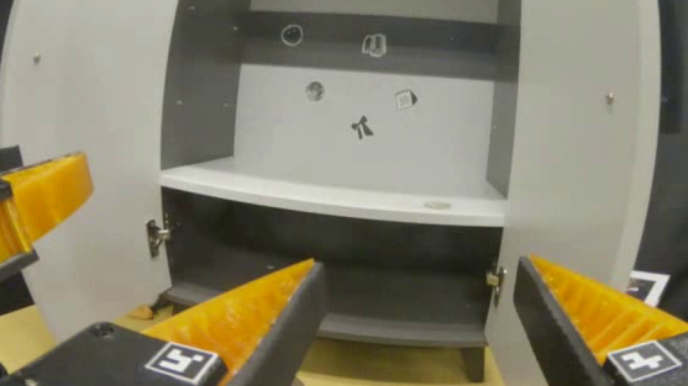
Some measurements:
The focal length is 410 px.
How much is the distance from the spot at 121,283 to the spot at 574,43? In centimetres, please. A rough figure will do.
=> 58 cm
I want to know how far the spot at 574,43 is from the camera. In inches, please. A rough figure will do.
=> The camera is 9 in from the spot at 574,43.
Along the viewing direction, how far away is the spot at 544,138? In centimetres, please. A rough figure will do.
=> Maybe 32 cm.
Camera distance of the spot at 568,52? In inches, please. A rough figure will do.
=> It's about 10 in away.
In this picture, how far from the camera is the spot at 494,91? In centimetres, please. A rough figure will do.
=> Approximately 65 cm.
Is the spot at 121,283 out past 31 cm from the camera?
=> Yes.
